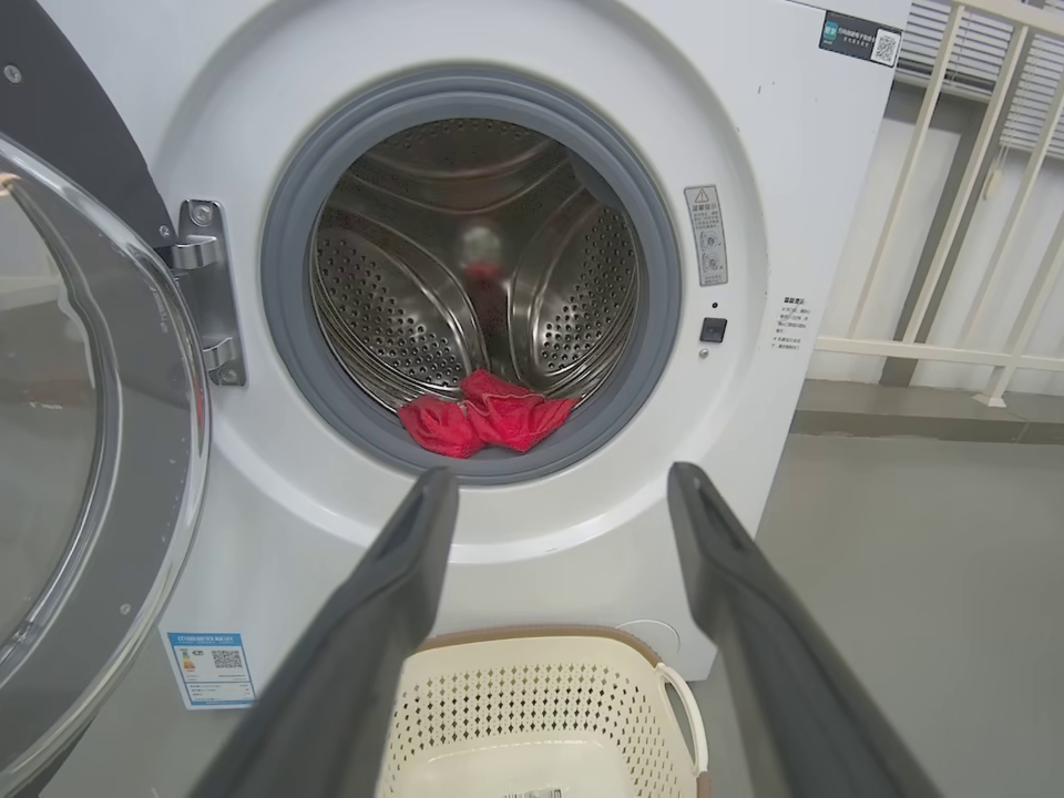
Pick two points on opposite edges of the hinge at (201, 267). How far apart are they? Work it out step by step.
Physical span ≈ 13.9 cm
Edges: (191, 200), (219, 385)
Span in the image = √((219 − 191)² + (385 − 200)²) = 187 px
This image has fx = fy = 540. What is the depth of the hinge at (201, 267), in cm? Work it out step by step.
Depth = focal length × physical span / span in the image = 540 × 13.9 / 187 = 40.1 cm
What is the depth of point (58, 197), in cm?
21.5
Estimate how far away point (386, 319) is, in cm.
75.6
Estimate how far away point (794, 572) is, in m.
0.888
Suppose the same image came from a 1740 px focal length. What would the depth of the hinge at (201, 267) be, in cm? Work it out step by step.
Depth = focal length × physical span / span in the image = 1740 × 13.9 / 187 = 129.3 cm
